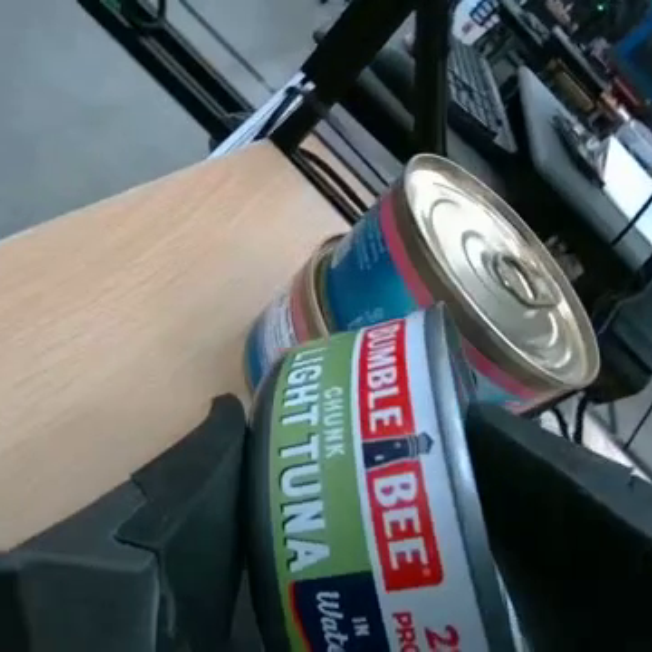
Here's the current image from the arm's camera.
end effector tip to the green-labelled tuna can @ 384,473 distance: 2.4 centimeters
